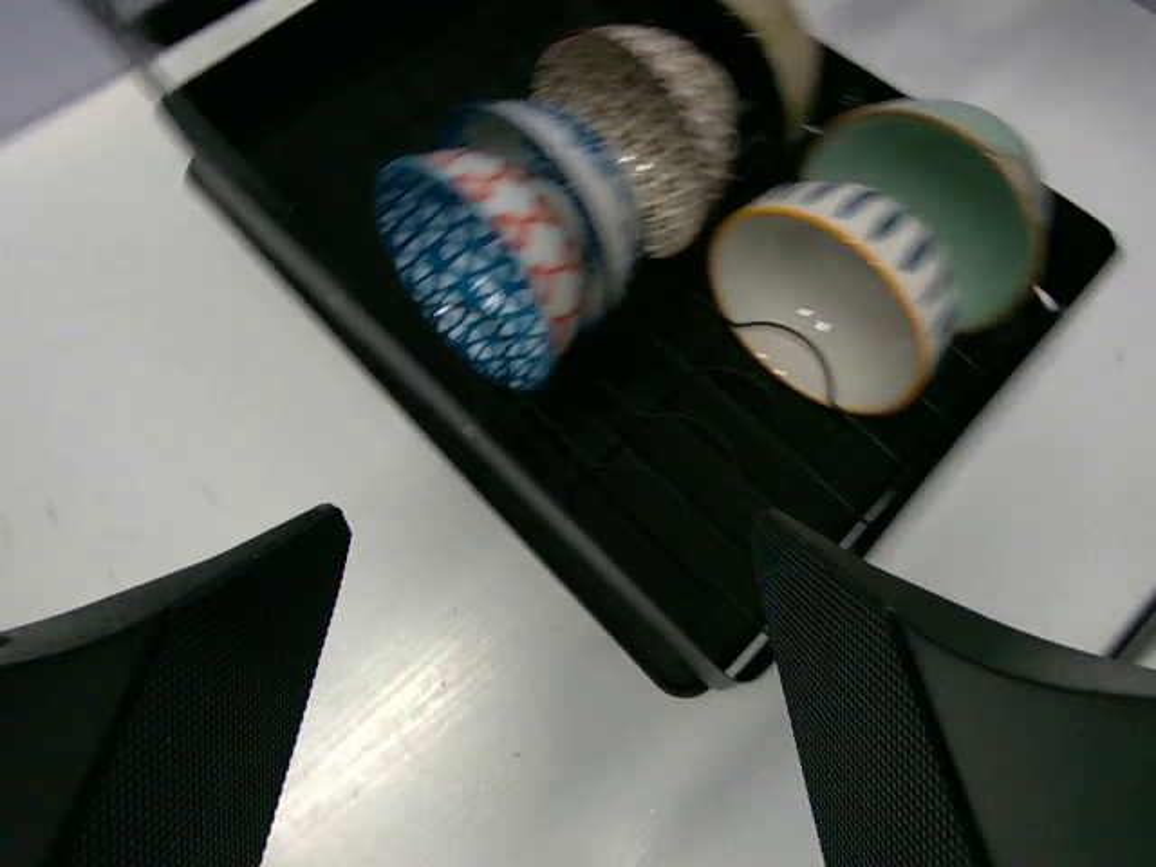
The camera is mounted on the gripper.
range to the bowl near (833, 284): 33.5 cm.
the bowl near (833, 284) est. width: 10.7 cm.
